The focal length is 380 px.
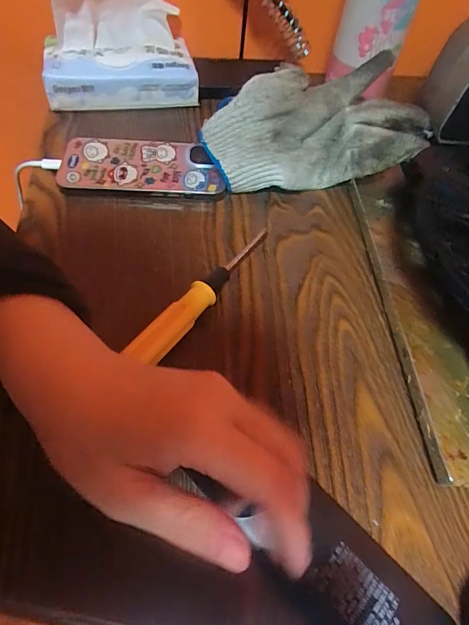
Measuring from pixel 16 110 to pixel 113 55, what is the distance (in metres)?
0.234

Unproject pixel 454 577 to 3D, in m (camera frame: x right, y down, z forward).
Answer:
(0.113, 0.136, 0.193)

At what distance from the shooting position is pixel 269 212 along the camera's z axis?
0.323m

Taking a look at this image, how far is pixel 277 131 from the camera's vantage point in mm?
311

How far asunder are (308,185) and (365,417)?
0.674 ft

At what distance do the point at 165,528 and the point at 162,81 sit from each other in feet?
1.268

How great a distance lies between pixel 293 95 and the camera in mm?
304

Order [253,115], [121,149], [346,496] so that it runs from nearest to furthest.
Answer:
[346,496] < [253,115] < [121,149]

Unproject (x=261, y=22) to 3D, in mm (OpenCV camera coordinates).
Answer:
(28, -298, 388)

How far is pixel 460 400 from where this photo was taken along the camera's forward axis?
0.240 m

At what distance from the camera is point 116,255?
308 millimetres

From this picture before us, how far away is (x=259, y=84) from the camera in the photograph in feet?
0.959

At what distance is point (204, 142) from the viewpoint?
0.314m

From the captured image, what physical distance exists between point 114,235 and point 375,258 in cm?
21.1

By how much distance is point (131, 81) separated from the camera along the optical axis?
35.9cm

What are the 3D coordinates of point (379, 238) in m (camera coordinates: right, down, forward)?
(0.120, -0.061, 0.312)

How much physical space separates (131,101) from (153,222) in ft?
0.513

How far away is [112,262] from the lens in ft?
1.001

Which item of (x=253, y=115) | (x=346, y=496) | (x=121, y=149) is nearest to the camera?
(x=346, y=496)

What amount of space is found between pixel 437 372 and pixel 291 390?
10.0cm

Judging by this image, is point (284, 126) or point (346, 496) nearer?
point (346, 496)

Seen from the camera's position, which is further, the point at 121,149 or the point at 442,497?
the point at 121,149

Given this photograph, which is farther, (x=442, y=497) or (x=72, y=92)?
(x=72, y=92)
